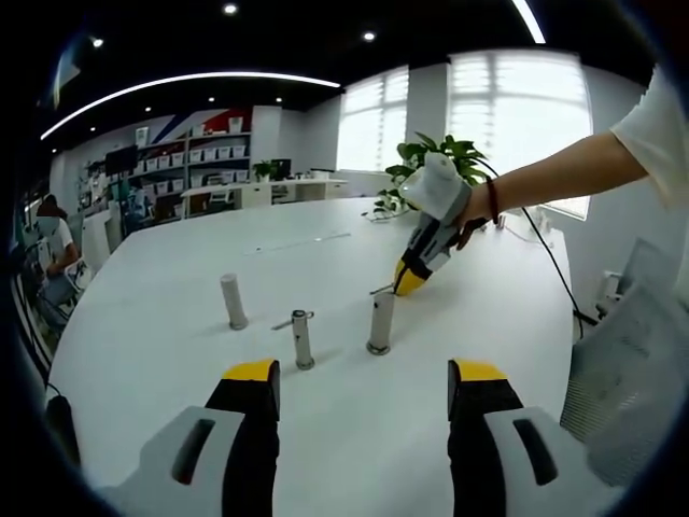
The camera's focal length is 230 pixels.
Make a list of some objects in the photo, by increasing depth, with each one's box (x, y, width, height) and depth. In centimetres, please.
1. white cylinder: [292, 310, 22, 61]; 20.0 cm
2. white cylinder: [367, 291, 28, 64]; 22.8 cm
3. white cylinder: [221, 274, 27, 56]; 24.1 cm
4. green potted plant: [372, 132, 115, 87]; 74.3 cm
5. white desk: [181, 179, 166, 40]; 274.0 cm
6. green potted plant: [253, 160, 25, 22]; 314.0 cm
7. white storage bin: [172, 152, 12, 15]; 340.1 cm
8. white storage bin: [203, 148, 13, 14]; 386.8 cm
9. white storage bin: [228, 117, 15, 17]; 406.5 cm
10. white storage bin: [217, 146, 14, 13]; 409.0 cm
11. white storage bin: [231, 145, 14, 12]; 431.3 cm
12. white storage bin: [235, 170, 14, 13]; 450.9 cm

